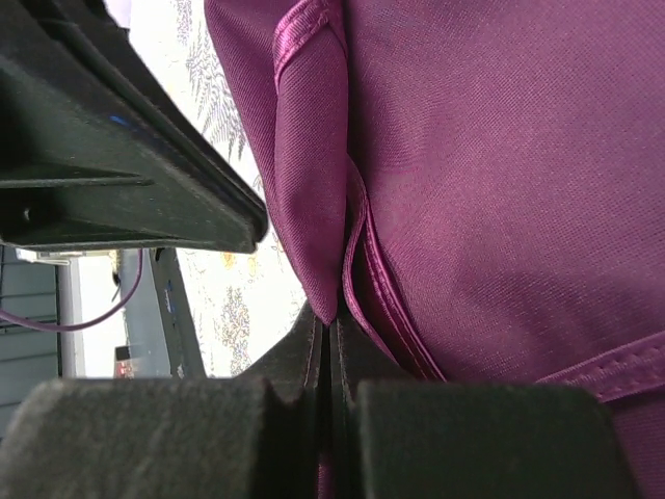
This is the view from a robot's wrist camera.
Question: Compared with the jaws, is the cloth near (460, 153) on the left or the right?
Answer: right

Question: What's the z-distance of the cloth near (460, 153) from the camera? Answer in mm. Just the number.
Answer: 104

